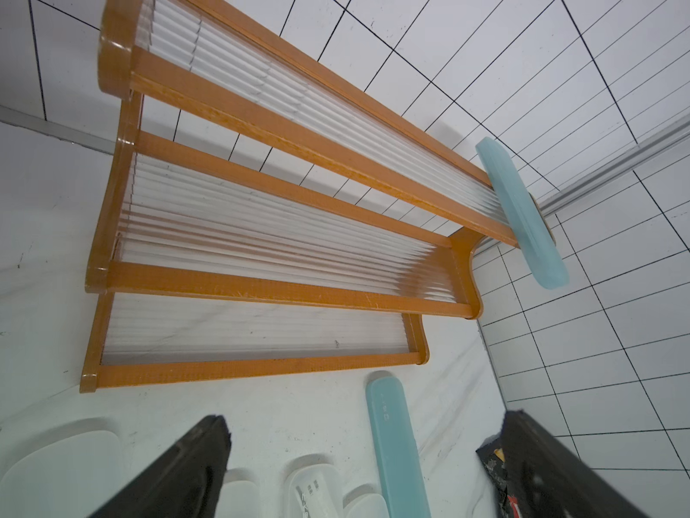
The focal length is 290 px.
**Question:** Work out how far the point at (x=499, y=44) is from the camera's viewpoint. Answer in inches.
**Answer:** 15.3 inches.

**Question:** Work out how far the point at (x=571, y=490) is from the camera's viewpoint. Answer in inches.
**Answer:** 2.6 inches.

**Question:** Work out how far the point at (x=342, y=72) is from the camera's viewpoint. Answer in inches.
**Answer:** 15.4 inches.

**Question:** Work out how far the point at (x=638, y=75) is from the camera's viewpoint. Answer in inches.
**Answer:** 18.0 inches.

**Question:** Work out how far the point at (x=325, y=374) is from the camera's viewpoint. Answer in inches.
**Answer:** 17.9 inches.

